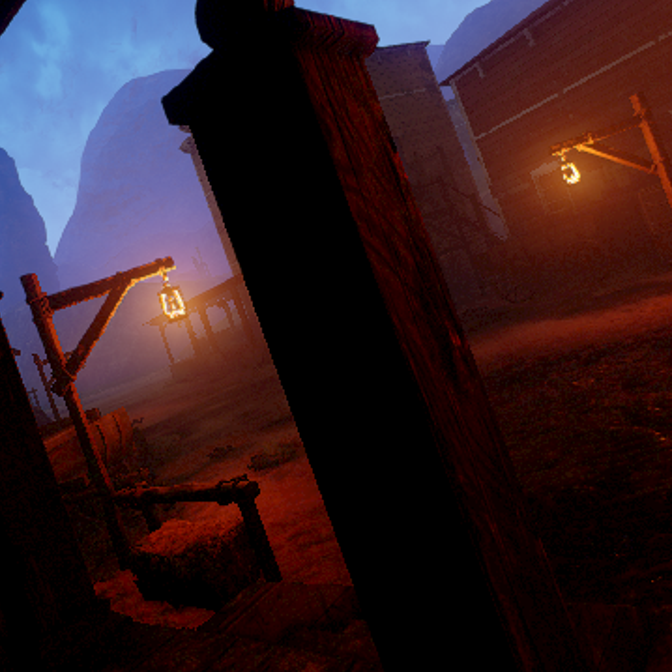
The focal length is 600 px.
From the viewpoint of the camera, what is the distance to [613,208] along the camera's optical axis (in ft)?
57.1

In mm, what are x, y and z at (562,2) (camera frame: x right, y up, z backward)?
(5815, 8809, -16345)

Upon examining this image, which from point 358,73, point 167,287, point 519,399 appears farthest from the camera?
point 519,399

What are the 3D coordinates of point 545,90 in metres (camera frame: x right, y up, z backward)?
(5.74, 6.95, -17.57)

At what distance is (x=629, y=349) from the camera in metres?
8.83

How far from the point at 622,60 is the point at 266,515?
49.0ft

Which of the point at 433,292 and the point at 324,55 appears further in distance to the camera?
the point at 433,292

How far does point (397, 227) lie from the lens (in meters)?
1.19

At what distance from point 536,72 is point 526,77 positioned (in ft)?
1.03

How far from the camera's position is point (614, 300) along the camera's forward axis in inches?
503

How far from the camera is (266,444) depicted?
345 inches

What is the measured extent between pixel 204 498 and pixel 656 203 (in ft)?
43.1

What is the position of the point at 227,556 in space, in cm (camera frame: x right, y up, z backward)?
(-93, -181, -498)

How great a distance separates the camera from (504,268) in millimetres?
17413

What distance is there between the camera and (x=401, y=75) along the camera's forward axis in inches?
1045

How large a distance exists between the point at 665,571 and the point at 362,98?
3621 millimetres

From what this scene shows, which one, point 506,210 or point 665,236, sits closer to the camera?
point 665,236

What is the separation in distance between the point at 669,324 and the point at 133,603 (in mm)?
8125

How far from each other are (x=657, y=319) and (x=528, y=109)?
33.9 ft

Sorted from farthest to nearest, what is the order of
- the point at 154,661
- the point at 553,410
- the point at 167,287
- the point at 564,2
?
the point at 564,2 → the point at 553,410 → the point at 167,287 → the point at 154,661

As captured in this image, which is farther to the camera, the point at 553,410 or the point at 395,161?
the point at 553,410

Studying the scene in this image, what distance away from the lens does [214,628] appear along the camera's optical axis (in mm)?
2644

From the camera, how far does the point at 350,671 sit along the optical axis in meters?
1.97
